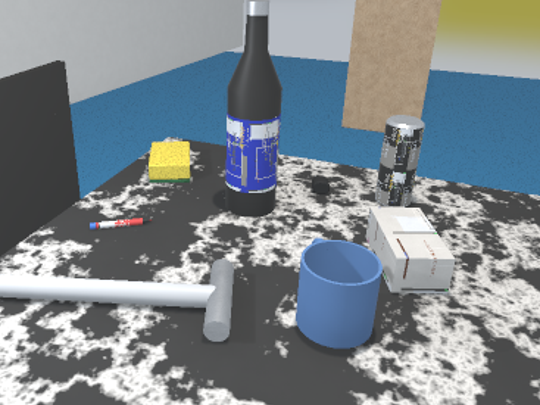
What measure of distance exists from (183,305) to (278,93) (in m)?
0.31

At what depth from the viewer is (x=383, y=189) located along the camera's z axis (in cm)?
81.0

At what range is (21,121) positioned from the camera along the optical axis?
37.96 inches

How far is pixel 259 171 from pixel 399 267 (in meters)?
0.23

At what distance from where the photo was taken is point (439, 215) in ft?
2.65

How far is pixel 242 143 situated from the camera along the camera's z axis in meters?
0.72

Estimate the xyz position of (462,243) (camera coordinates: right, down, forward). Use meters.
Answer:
(0.257, 0.054, 0.740)

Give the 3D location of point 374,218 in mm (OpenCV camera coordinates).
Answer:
(133, 20, 696)

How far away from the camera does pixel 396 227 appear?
0.67m

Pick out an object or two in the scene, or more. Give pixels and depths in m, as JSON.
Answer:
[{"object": "mug", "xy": [333, 302], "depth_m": 0.520}, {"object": "bottle", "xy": [253, 121], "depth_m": 0.699}, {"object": "box", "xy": [409, 251], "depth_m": 0.623}, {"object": "hammer", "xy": [128, 293], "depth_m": 0.565}]

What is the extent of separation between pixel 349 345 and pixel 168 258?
0.25 m

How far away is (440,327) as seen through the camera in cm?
58.6

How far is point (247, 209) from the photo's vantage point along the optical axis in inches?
30.03

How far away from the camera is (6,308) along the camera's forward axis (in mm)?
557
